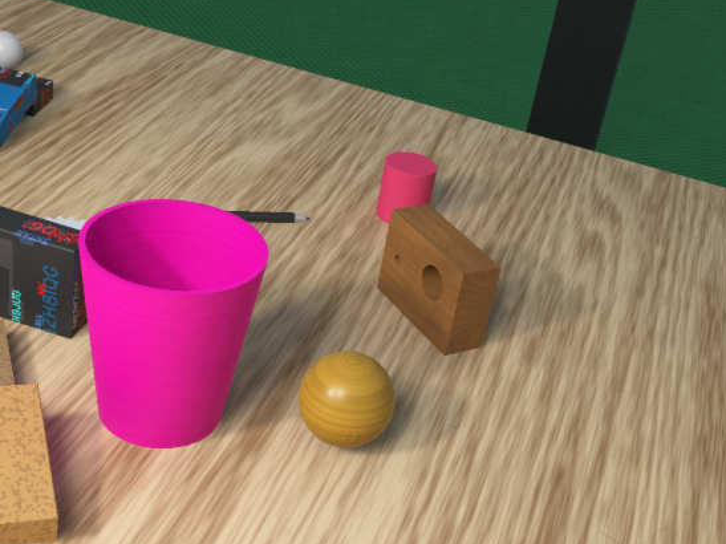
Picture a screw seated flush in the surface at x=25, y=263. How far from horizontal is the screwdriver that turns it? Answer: 0°
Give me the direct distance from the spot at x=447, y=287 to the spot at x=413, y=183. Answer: 144 mm
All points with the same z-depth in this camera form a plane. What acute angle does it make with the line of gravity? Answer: 30°
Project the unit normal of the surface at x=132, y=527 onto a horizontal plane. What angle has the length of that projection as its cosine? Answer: 90°
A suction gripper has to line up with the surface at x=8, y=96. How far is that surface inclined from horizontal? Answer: 13°
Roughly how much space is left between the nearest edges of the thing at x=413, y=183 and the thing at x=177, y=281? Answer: 230 mm
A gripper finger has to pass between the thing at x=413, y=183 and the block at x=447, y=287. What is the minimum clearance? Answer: 71 mm
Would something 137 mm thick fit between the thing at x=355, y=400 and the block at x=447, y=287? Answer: no
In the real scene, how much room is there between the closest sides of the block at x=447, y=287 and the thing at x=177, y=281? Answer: 136 mm
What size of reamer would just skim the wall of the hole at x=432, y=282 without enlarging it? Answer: 22 mm
